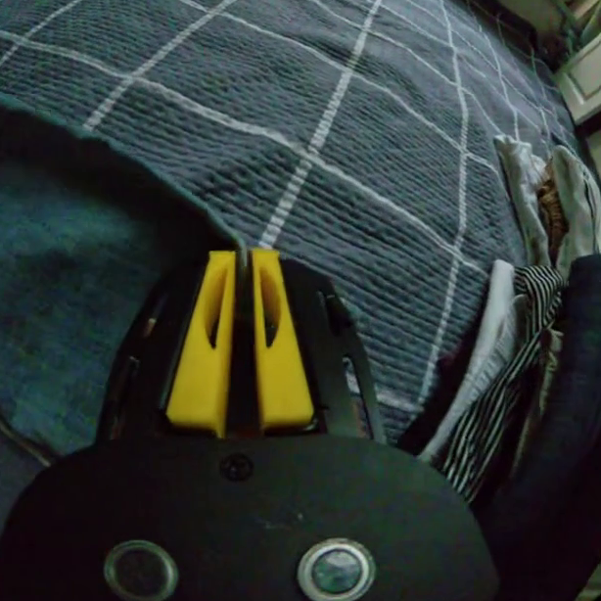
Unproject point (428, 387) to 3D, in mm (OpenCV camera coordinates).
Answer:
(121, 83, 245)

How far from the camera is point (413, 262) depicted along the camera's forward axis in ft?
0.822

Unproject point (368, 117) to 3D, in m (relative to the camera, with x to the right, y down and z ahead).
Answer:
(0.082, -0.195, 0.257)

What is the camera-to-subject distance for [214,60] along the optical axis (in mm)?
203

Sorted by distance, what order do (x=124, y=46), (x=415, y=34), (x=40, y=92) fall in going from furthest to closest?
(x=415, y=34)
(x=124, y=46)
(x=40, y=92)

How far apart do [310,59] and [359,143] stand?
0.130 metres

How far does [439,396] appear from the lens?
24.8cm

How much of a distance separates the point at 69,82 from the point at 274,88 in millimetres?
209

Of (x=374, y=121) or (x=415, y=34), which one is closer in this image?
(x=374, y=121)

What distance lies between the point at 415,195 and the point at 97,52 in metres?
0.371

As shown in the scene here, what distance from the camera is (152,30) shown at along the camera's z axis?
176mm

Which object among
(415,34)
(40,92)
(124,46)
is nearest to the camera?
(40,92)

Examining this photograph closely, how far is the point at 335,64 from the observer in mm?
256

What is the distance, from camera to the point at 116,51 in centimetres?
16.1

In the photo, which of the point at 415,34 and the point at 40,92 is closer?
the point at 40,92

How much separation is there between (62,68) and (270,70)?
225mm

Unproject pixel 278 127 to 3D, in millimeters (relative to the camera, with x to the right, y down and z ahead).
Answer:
(-16, -156, 219)

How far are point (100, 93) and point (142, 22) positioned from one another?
0.130 m

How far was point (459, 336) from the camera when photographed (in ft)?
0.866

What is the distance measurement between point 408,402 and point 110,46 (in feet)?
1.512

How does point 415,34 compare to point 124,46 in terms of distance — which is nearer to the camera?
point 124,46

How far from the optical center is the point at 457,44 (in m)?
0.403

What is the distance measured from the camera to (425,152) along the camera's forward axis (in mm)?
280
